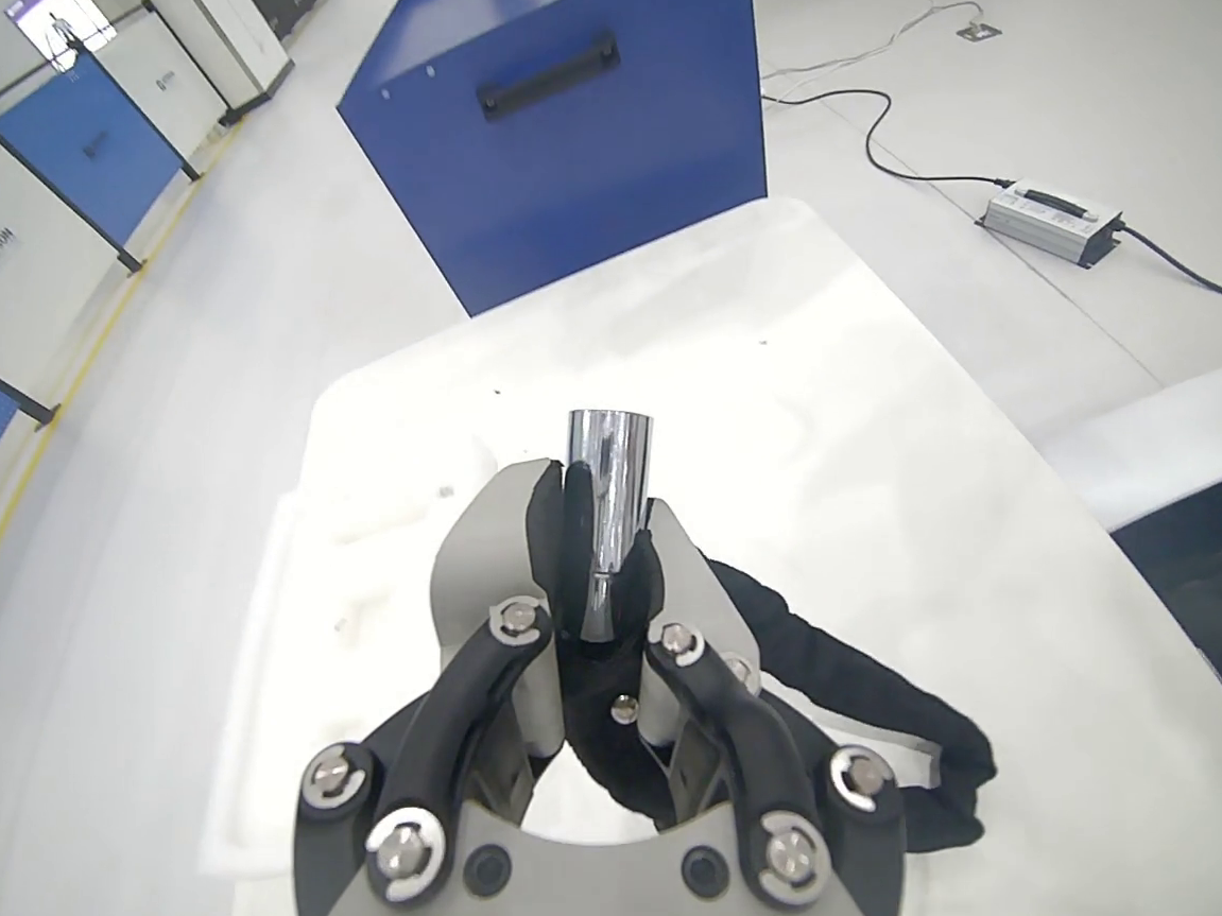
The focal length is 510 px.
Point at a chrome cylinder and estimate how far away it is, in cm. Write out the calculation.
Location: (607, 444)
Edges: (598, 641), (610, 410)
Size in pixels = sqrt((610 - 598)^2 + (641 - 410)^2) = 231 px
True size ≈ 5.1 cm
Distance from the camera = focal length * true size / size in pixels = 510 * 5.1 / 231 = 11.3 cm
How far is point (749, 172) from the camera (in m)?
0.58
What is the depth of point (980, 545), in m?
0.29
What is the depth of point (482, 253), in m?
0.60
